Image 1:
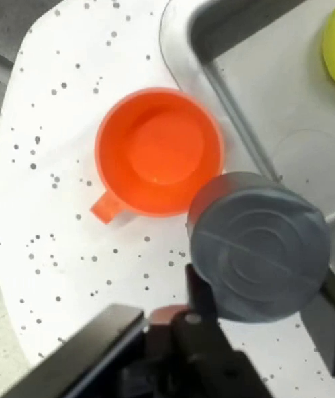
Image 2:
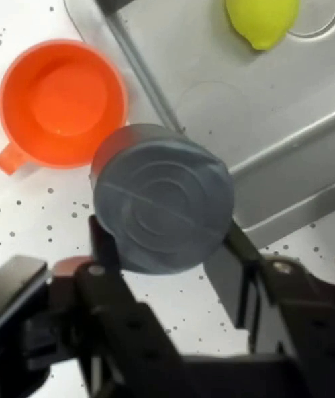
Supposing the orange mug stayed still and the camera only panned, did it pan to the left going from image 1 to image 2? no
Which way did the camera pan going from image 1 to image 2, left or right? right
